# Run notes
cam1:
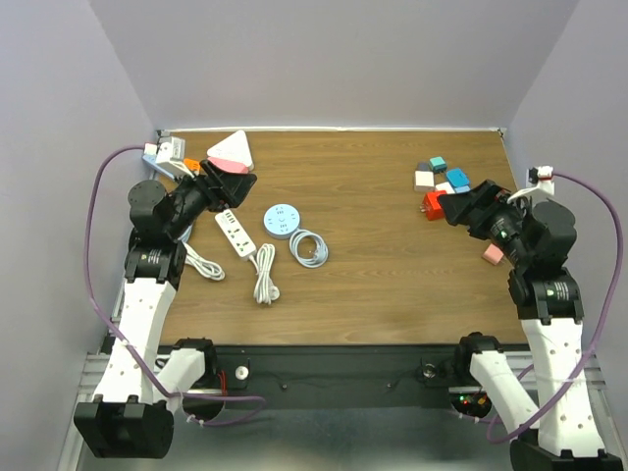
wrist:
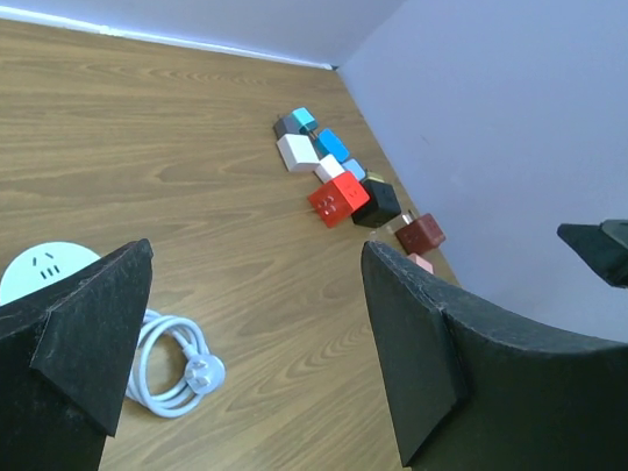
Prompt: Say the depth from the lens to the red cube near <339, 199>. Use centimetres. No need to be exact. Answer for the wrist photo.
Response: 68 cm

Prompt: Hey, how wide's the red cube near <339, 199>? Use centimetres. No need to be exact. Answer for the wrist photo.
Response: 8 cm

